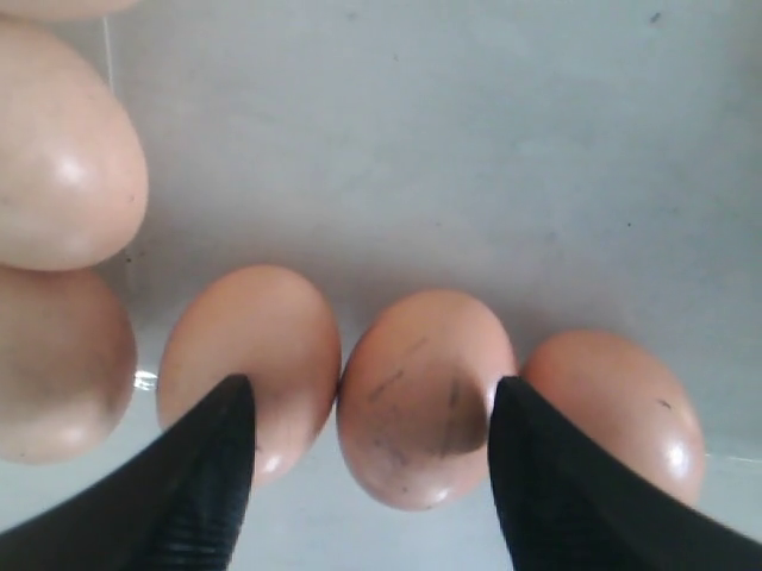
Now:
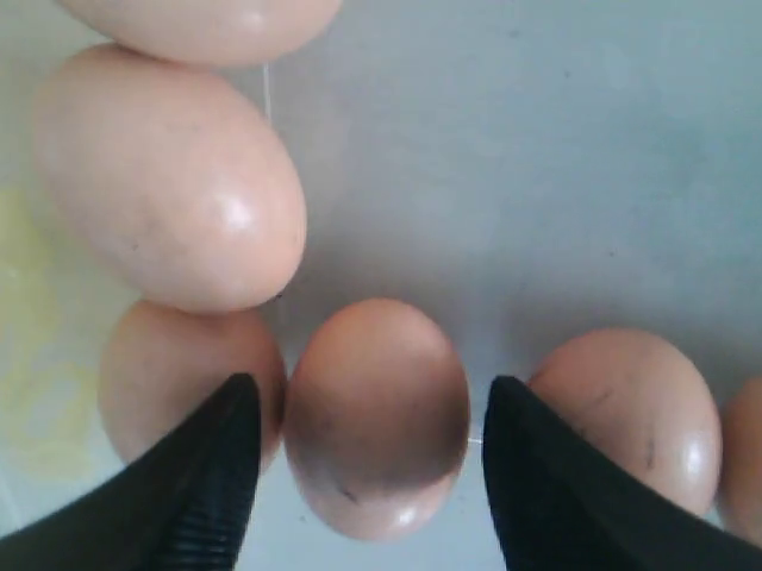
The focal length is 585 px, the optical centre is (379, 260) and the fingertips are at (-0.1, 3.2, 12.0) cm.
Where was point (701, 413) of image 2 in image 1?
[499, 356]
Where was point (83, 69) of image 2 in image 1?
out of view
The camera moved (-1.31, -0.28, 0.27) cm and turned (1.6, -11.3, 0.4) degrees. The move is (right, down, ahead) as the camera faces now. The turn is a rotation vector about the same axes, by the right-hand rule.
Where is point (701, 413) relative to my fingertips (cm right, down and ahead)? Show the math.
Match in image 1: (499, 356)
Lens distortion: small
With the camera's turn undone = (499, 356) rotated by (-1.6, 11.3, -0.4) degrees = (628, 378)
Parallax in x = 628 - 701 = -73 px
Pixels from centre = 628 - 379 = 249 px
Depth = (focal length * move right - pixels from centre * move ahead) / parallax = (585 * (-1.31) - 249 * 0.27) / (-73) = (-766.35 - 67.23) / (-73) = -833.58 / (-73) = 11.4 cm
Right of the camera = (x - centre x) * depth / focal length = (701 - 379) * 11.4 / 585 = 6.3 cm
Down from the camera = (y - centre y) * depth / focal length = (413 - 260) * 11.4 / 585 = 3.0 cm
From the fingertips = (right, down, depth) - fingertips = (6.3, 3.0, 11.4) - (-0.1, 3.2, 12.0) = (6.4, -0.2, -0.6) cm
Between the fingers? no
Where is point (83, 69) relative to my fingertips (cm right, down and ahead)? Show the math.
Match in image 1: out of view, so can't triangulate
Depth: about 10.4 cm
Right of the camera = (x - centre x) * depth / focal length = (83 - 379) * 10.4 / 585 = -5.3 cm
Down from the camera = (y - centre y) * depth / focal length = (69 - 260) * 10.4 / 585 = -3.4 cm
From the fingertips = (right, down, depth) - fingertips = (-5.3, -3.4, 10.4) - (-0.1, 3.2, 12.0) = (-5.2, -6.6, -1.6) cm
Between the fingers? no
